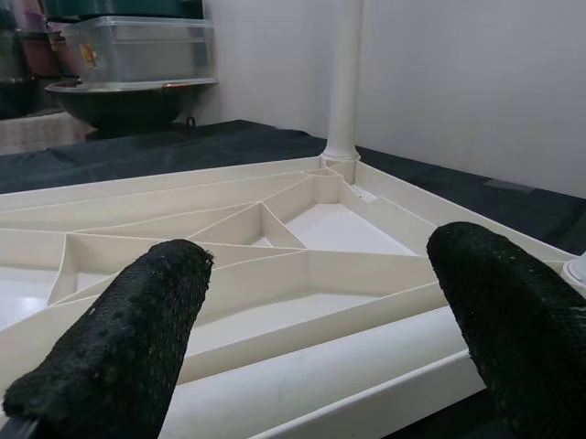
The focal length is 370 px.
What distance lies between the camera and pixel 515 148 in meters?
0.525

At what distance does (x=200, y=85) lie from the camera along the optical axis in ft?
3.126

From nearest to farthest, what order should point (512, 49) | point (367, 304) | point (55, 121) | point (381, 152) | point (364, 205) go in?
point (367, 304) → point (364, 205) → point (512, 49) → point (381, 152) → point (55, 121)

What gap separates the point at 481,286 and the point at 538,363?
0.019 meters

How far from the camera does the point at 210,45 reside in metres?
0.933

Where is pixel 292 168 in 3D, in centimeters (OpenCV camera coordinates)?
(-0.7, -5.5, 46.9)

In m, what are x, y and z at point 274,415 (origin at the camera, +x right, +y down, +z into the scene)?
(-0.009, 0.076, 0.137)

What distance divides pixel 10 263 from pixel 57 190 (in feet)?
0.281

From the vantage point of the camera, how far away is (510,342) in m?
0.070

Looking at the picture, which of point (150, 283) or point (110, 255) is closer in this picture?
point (150, 283)

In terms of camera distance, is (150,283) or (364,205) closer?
(150,283)

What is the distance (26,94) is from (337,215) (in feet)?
3.439

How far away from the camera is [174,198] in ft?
1.186

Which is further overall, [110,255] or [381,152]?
[381,152]

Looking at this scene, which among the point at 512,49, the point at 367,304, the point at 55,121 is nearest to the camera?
the point at 367,304

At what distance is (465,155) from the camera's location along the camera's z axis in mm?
576

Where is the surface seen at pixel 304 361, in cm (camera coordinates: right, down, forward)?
(0.3, 6.4, 15.7)

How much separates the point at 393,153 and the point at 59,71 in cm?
99.8

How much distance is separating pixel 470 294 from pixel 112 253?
0.256 metres

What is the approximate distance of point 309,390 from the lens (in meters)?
0.147

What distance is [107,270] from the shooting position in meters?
0.273

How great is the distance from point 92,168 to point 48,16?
0.549 metres

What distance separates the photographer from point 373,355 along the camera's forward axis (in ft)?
0.538
